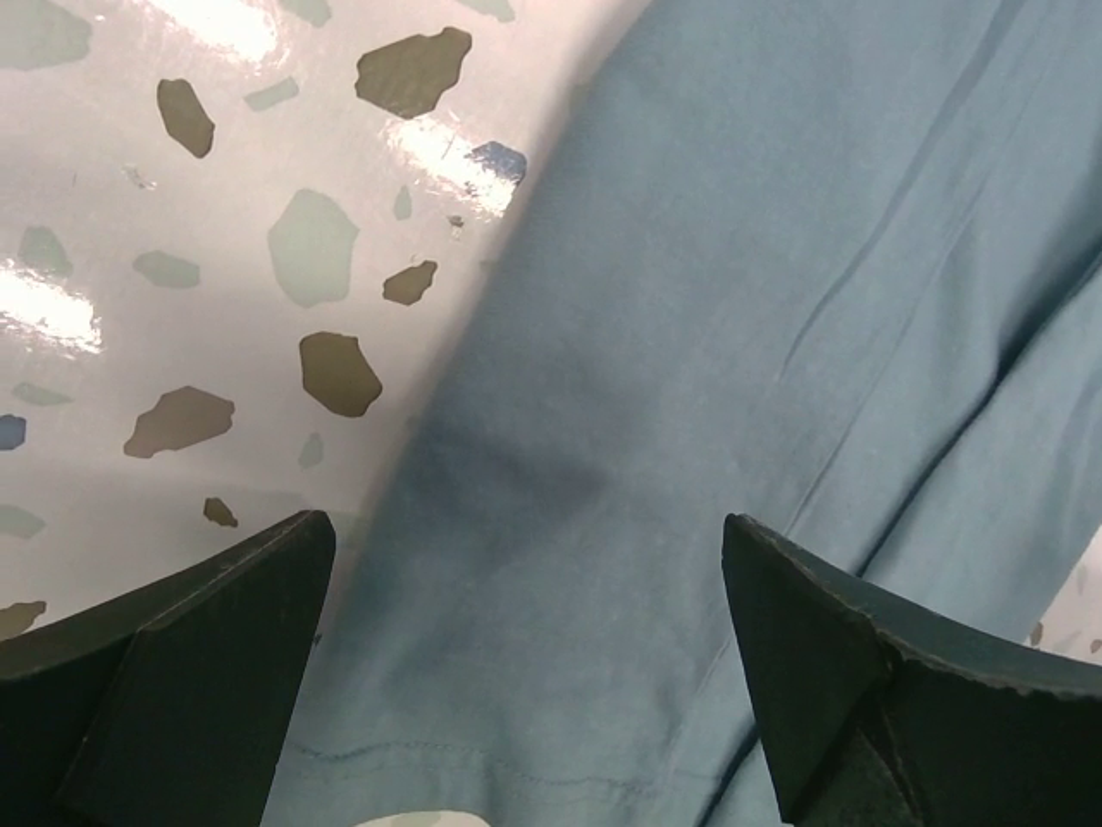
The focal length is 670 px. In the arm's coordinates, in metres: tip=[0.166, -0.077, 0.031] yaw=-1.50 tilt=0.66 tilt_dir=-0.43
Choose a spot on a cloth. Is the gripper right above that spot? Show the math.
Cloth: at (786, 300)
Going straight down, the gripper lands at: (494, 490)
Gap right in the picture ~ 0.085 m
Gap up in the picture ~ 0.045 m
Picture right, in the arm's axes = (cos(yaw), sin(yaw)) = (cos(-1.50), sin(-1.50)) = (0.071, -0.997)
Picture up, in the arm's axes = (-sin(yaw), cos(yaw)) = (0.997, 0.071)
Move = gap right * picture right + gap up * picture up = 0.085 * (0.071, -0.997) + 0.045 * (0.997, 0.071) = (0.051, -0.082) m
Goal = tip + move = (0.166, -0.077) + (0.051, -0.082) = (0.217, -0.159) m
Length of the move = sqrt(0.051**2 + (-0.082)**2) = 0.097 m
Lined up (within 0.02 m)? 0.097 >= 0.02, so no
